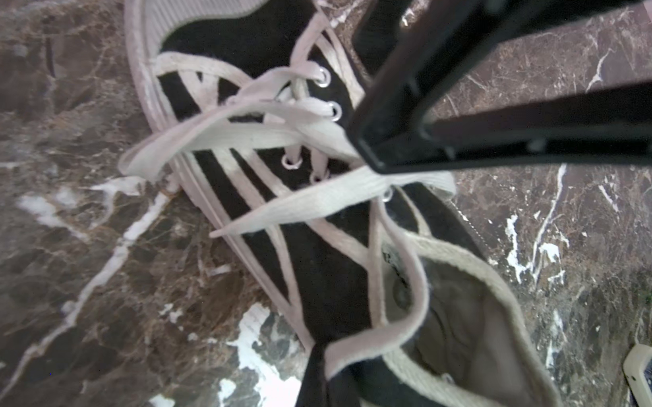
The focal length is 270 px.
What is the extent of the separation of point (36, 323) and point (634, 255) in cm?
48.0

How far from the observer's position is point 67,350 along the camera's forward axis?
106 millimetres

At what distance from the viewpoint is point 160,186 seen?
126 millimetres

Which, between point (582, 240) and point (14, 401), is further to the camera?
point (582, 240)

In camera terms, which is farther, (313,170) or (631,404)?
(631,404)

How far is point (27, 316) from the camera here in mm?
103

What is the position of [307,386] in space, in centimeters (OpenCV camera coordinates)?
(-0.5, 4.7, 7.3)

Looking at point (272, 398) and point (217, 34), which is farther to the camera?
point (272, 398)

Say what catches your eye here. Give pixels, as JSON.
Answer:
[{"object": "white lace", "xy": [283, 133]}]

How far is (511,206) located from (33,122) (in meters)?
0.30

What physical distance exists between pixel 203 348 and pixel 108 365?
0.120ft

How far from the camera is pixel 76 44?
12.0 centimetres

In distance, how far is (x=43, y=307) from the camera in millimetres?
105

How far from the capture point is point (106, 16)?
0.415 ft

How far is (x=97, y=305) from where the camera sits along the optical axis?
112mm

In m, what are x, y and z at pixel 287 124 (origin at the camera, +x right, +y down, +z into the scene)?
(-0.014, -0.026, 0.095)

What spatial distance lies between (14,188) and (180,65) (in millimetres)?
83

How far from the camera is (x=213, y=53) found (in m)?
0.11
